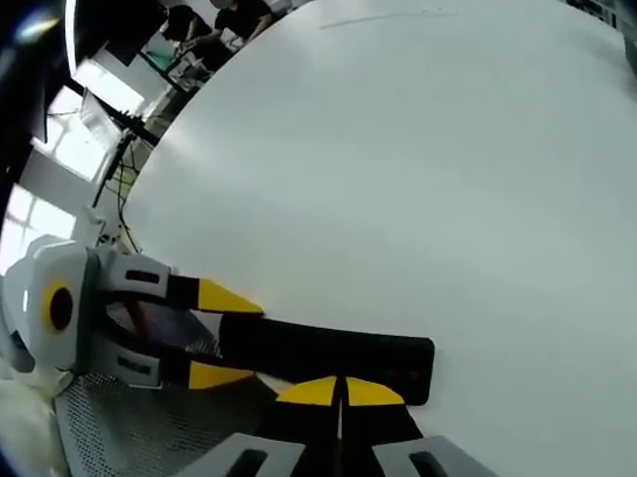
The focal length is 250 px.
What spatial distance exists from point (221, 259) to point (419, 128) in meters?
0.214

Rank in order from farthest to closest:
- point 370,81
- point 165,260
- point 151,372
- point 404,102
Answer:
point 165,260, point 370,81, point 404,102, point 151,372

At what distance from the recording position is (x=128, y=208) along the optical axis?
0.539 m

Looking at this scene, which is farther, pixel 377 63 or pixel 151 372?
pixel 377 63

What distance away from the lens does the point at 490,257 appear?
118 mm

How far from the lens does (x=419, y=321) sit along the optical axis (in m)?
0.125

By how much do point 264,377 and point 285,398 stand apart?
0.088m

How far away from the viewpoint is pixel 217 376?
140 mm

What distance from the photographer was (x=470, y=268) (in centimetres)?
12.1

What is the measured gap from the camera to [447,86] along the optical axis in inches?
7.10

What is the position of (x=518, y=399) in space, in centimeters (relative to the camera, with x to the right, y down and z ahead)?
(10.7, 8.5, 7.7)

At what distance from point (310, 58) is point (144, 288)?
1.310ft

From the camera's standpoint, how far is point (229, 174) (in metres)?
0.282

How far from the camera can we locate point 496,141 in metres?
0.140

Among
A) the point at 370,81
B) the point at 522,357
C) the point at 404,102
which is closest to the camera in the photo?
the point at 522,357

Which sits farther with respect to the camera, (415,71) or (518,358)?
(415,71)

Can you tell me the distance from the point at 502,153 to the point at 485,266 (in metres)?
0.089

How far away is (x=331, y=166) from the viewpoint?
0.665ft

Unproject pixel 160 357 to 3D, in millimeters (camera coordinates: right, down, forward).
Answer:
(-110, 77, 128)

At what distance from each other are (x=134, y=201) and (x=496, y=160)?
28.70 inches

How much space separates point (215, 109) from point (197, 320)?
1.427ft

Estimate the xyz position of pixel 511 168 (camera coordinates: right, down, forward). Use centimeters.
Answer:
(13.2, -5.3, 12.8)

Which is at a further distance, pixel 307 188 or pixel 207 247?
pixel 207 247
